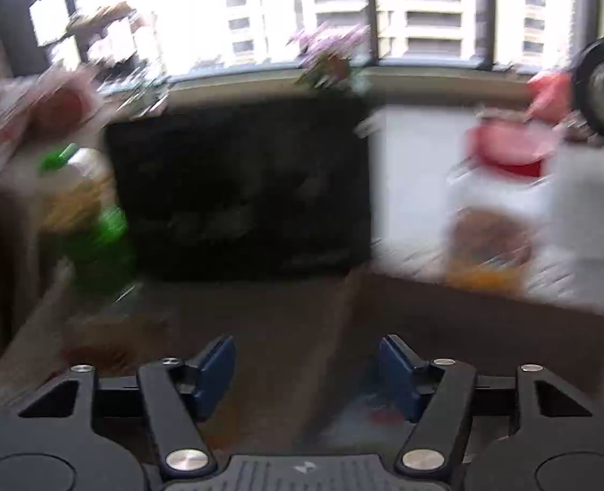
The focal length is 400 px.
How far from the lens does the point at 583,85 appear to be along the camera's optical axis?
1.285 m

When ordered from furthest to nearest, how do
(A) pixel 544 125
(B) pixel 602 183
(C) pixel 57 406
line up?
(A) pixel 544 125
(B) pixel 602 183
(C) pixel 57 406

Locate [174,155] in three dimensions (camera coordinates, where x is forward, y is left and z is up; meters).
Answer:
(0.306, 0.103, 0.073)

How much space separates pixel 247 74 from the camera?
218.6 centimetres

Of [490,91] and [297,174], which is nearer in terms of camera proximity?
[297,174]

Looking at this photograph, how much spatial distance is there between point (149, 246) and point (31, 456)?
318mm

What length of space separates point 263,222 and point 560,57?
98.46 inches

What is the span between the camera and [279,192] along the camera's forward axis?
31.6 cm

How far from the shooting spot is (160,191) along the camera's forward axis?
1.050 ft

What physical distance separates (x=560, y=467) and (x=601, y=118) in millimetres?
1896

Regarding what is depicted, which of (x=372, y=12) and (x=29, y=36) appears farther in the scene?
(x=372, y=12)

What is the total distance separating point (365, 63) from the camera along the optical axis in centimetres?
212.0

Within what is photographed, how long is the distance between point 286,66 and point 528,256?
7.150ft

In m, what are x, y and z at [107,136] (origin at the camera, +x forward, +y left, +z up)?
(0.299, 0.163, 0.092)

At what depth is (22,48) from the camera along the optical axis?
0.719m

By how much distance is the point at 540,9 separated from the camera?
170.7 cm

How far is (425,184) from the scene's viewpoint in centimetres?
147.4

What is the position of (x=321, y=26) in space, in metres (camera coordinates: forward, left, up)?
(2.088, -0.112, 1.279)

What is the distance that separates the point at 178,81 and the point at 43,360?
92.66 inches

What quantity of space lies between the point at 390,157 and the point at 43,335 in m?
1.553

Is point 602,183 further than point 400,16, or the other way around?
point 400,16

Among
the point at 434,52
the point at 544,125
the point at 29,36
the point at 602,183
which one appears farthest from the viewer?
the point at 434,52

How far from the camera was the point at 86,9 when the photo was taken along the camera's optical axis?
6.763 ft
